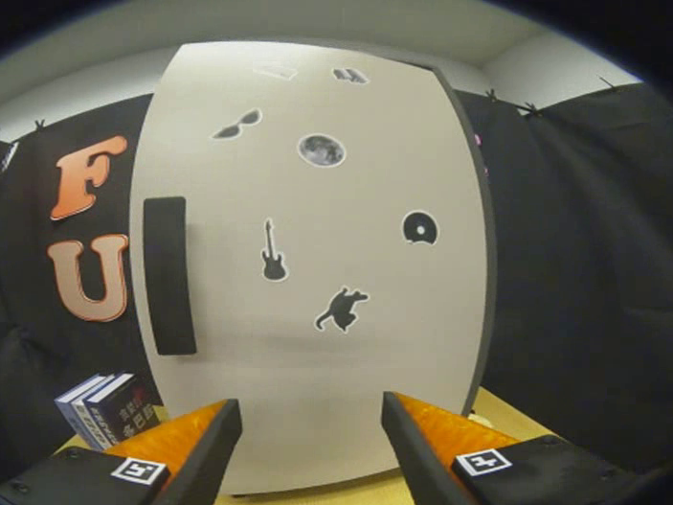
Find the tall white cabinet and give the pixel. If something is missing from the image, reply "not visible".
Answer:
308,273
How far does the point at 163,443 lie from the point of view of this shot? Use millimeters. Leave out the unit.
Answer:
87
